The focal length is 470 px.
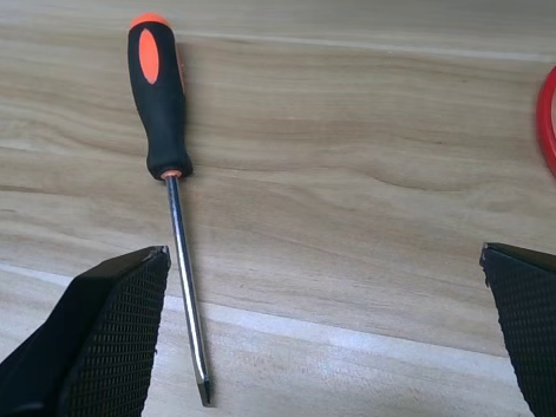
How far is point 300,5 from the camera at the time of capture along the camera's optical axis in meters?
0.251

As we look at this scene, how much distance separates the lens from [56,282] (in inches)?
8.13

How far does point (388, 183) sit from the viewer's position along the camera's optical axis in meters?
0.204

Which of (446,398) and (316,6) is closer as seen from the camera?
(446,398)

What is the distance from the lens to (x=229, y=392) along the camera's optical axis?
0.179 m

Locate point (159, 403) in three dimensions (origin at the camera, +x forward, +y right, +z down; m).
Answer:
(0.180, -0.046, 0.076)

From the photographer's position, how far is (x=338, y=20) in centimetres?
24.4

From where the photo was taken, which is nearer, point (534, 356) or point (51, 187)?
point (534, 356)

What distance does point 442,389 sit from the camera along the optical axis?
0.169 metres

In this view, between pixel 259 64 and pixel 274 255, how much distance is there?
103mm

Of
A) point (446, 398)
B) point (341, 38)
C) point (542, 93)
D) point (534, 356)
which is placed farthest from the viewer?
point (341, 38)

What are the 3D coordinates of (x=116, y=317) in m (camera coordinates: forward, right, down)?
(0.073, -0.026, 0.017)

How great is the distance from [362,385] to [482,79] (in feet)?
0.498

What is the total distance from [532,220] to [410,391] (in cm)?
8.8

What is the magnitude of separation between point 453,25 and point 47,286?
0.760 feet

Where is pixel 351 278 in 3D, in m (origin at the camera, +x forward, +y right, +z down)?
(0.190, 0.030, 0.029)

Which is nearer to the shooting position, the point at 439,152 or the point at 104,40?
the point at 439,152

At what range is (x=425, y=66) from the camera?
0.743 feet

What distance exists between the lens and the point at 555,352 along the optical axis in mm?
74

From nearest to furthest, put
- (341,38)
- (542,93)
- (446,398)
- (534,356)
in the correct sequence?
1. (534,356)
2. (446,398)
3. (542,93)
4. (341,38)

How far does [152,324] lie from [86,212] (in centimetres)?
14.0

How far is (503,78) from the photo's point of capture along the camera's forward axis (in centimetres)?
21.8

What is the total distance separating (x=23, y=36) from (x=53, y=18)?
0.066ft
